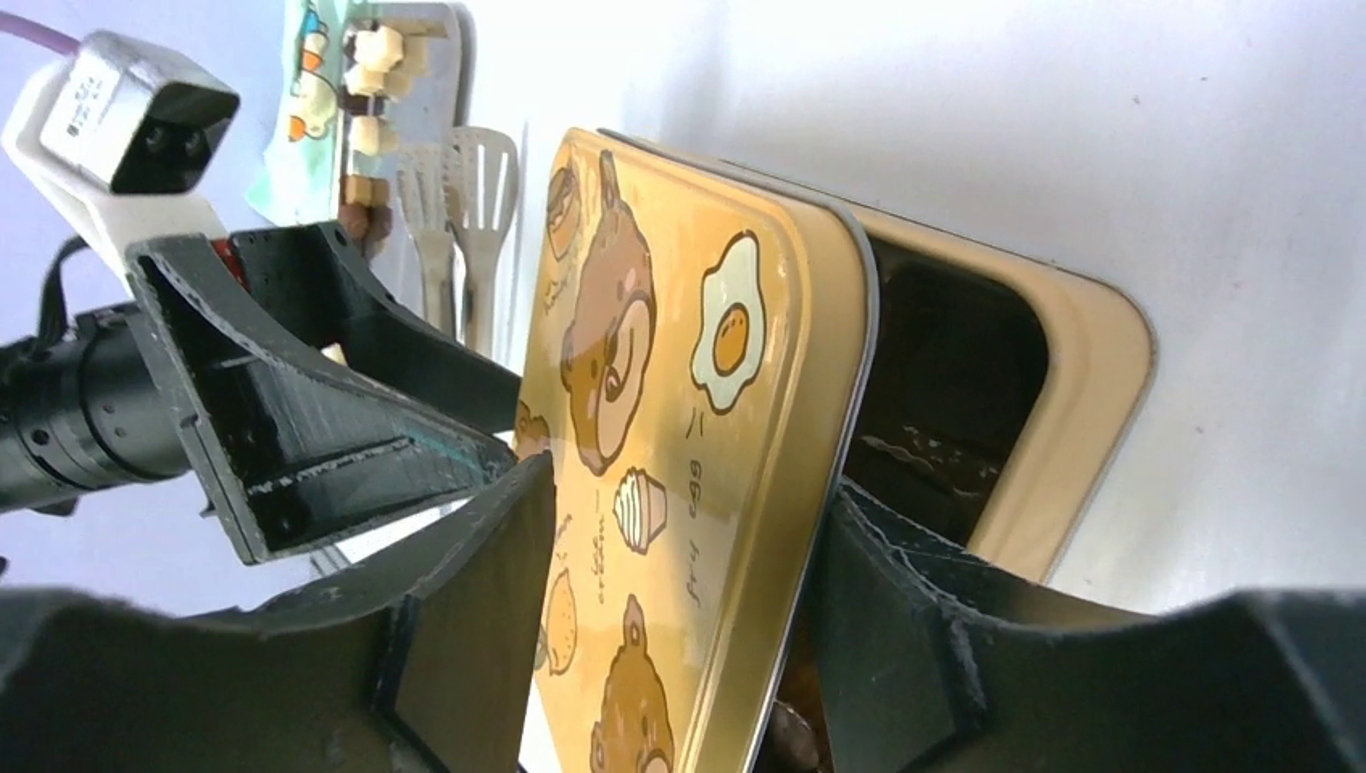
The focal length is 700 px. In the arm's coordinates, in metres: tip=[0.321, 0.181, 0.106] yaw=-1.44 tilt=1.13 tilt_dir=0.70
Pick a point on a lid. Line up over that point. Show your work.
Lid: at (699, 345)
Where the gripper would land: (671, 467)
Error right in the picture ≈ 0.011 m
Error up in the picture ≈ 0.026 m
Picture right, in the arm's axes = (cos(yaw), sin(yaw)) = (cos(-1.44), sin(-1.44)) = (0.130, -0.991)
Picture up, in the arm's axes = (-sin(yaw), cos(yaw)) = (0.991, 0.130)
Move = error right × picture right + error up × picture up = 0.011 × (0.130, -0.991) + 0.026 × (0.991, 0.130) = (0.027, -0.008) m
Target = tip + move = (0.321, 0.181) + (0.027, -0.008) = (0.348, 0.173) m
Length of the move = √(0.027² + (-0.008)²) = 0.028 m
Lined up already (within 0.02 m)? 0.028 ≥ 0.02, so no
